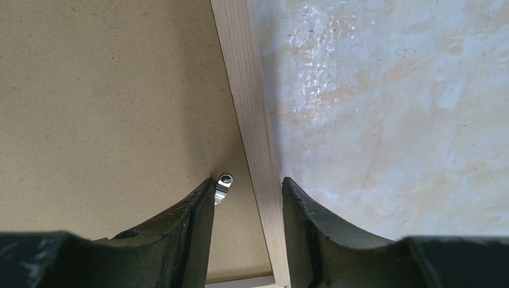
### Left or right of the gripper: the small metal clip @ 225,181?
left

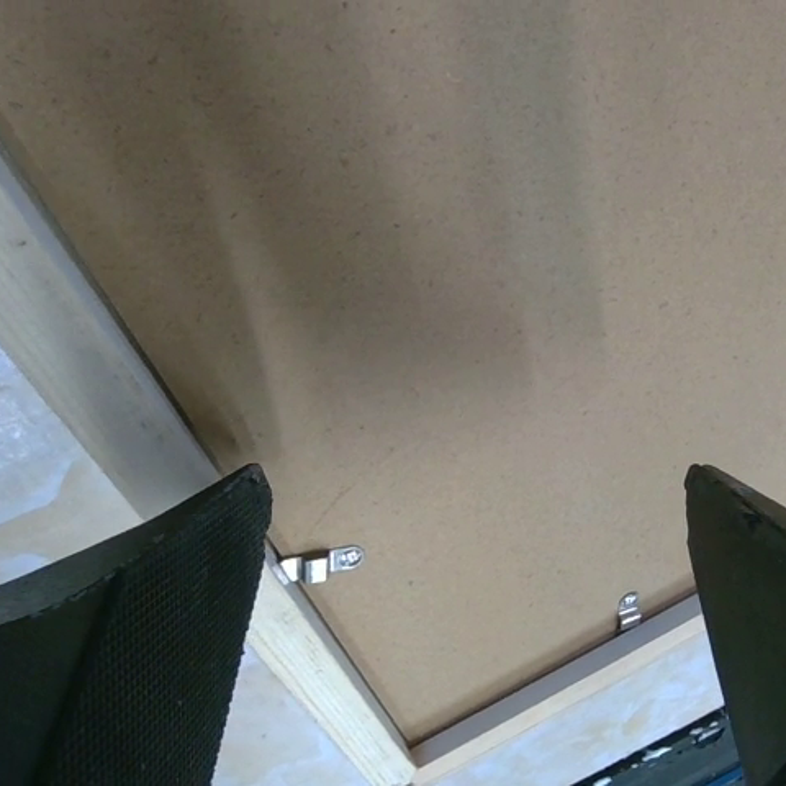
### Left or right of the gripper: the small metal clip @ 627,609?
right

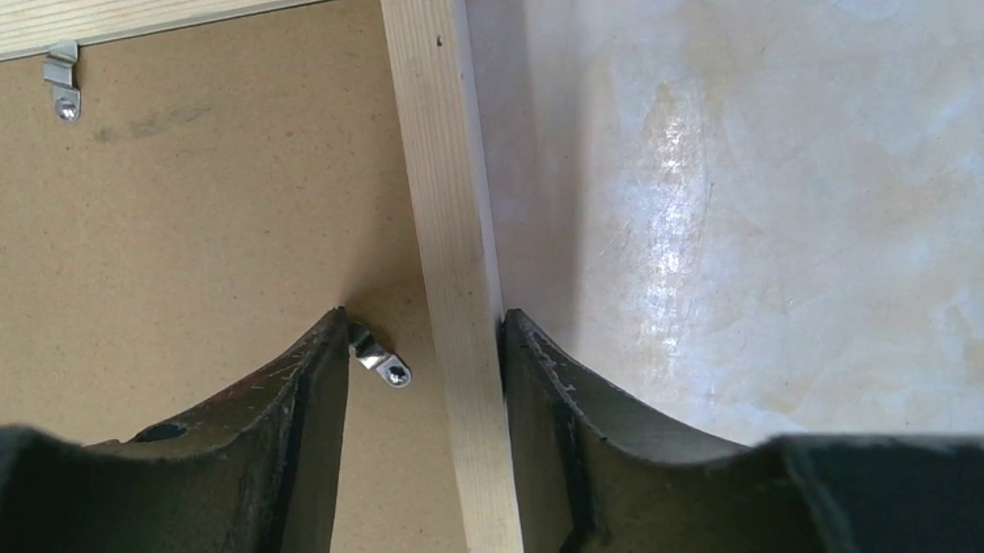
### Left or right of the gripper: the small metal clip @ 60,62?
left

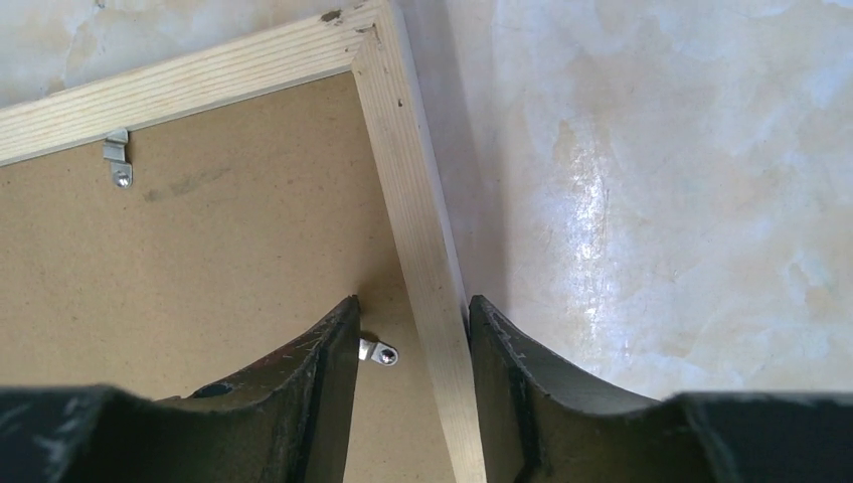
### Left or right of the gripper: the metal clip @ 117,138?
left

